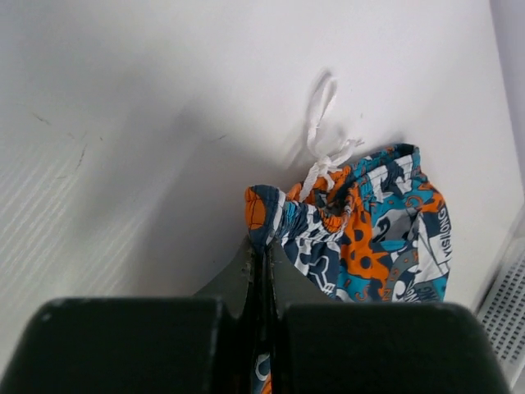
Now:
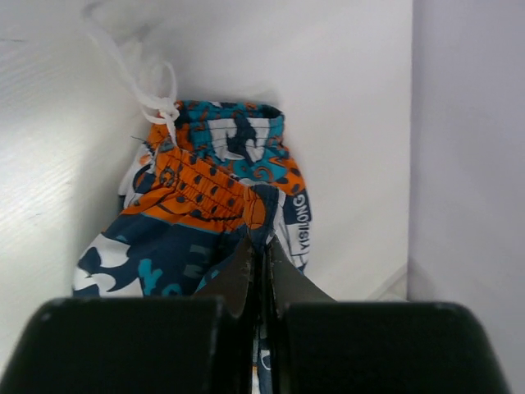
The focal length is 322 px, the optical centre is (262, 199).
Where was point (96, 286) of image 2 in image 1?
hidden
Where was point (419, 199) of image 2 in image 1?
out of view
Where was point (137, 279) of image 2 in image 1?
hidden
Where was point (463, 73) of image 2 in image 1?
out of view
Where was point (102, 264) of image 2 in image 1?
hidden
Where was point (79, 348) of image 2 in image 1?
on the gripper
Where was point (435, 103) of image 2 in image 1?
out of view
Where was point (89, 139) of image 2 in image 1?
hidden
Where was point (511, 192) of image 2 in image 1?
out of view
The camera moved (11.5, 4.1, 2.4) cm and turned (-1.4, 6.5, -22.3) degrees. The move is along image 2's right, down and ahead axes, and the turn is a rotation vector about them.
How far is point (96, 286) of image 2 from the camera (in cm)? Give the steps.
In image 1: hidden, so can't triangulate
Estimated depth ~ 22.2 cm
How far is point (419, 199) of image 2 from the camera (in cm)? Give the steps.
In image 1: out of view, so can't triangulate
Estimated depth ~ 52.3 cm
